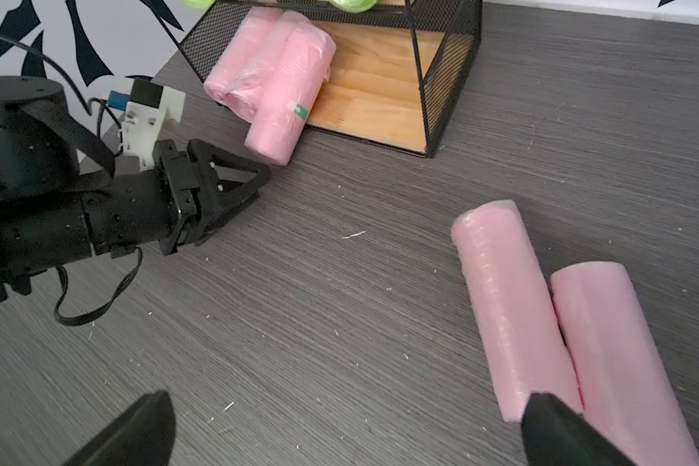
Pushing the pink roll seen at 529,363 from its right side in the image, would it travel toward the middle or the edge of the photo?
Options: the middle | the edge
the middle
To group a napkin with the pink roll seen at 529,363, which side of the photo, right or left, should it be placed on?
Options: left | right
right
